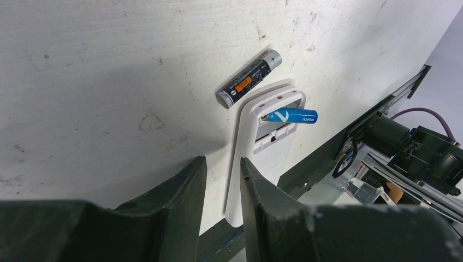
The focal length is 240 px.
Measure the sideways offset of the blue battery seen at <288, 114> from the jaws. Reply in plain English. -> Lining my fingers up with the blue battery seen at <288, 114> takes a sideways move of 4.3 centimetres to the right.
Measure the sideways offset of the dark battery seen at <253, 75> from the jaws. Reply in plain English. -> Lining my fingers up with the dark battery seen at <253, 75> takes a sideways move of 1.7 centimetres to the right.
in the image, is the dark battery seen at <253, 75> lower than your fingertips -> No.
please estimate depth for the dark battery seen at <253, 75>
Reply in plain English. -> Measured from the camera, the dark battery seen at <253, 75> is 12.6 centimetres away.
